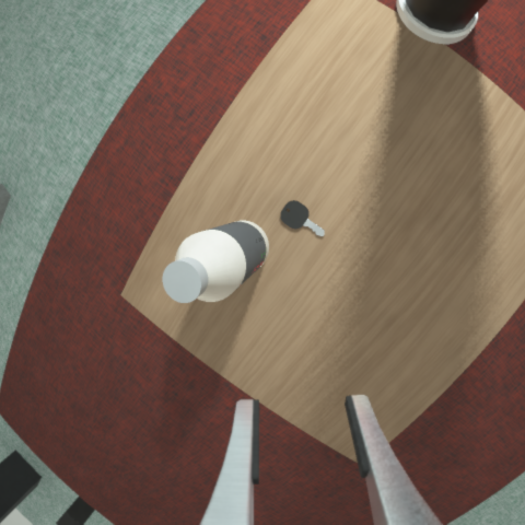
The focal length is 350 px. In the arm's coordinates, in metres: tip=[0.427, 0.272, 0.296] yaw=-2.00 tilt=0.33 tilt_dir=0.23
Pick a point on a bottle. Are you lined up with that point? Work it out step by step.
Bottle: pixel (216, 261)
Spot straight below the gripper: (331, 257)
Error right in the image ≈ -0.080 m
Error up in the image ≈ 0.018 m
Image right, in the arm's axes = (cos(yaw), sin(yaw)) = (cos(-2.00), sin(-2.00)) = (-0.416, -0.909)
Image up, in the arm's axes = (-sin(yaw), cos(yaw)) = (0.909, -0.416)
Move = error right × image right + error up × image up = -0.080 × (-0.416, -0.909) + 0.018 × (0.909, -0.416) = (0.050, 0.065) m
Goal = tip + move = (0.427, 0.272) + (0.050, 0.065) = (0.477, 0.337) m
Length of the move = √(0.050² + 0.065²) = 0.082 m
Lined up (within 0.02 m)? 0.082 ≥ 0.02, so no
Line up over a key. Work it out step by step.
Key: pixel (299, 217)
Spot straight below the gripper: (331, 257)
Error right in the image ≈ -0.035 m
Error up in the image ≈ 0.042 m
Image right, in the arm's axes = (cos(yaw), sin(yaw)) = (cos(-2.00), sin(-2.00)) = (-0.416, -0.909)
Image up, in the arm's axes = (-sin(yaw), cos(yaw)) = (0.909, -0.416)
Move = error right × image right + error up × image up = -0.035 × (-0.416, -0.909) + 0.042 × (0.909, -0.416) = (0.053, 0.014) m
Goal = tip + move = (0.427, 0.272) + (0.053, 0.014) = (0.480, 0.286) m
Length of the move = √(0.053² + 0.014²) = 0.055 m
Lined up before the move (within 0.02 m)? 0.055 ≥ 0.02, so no
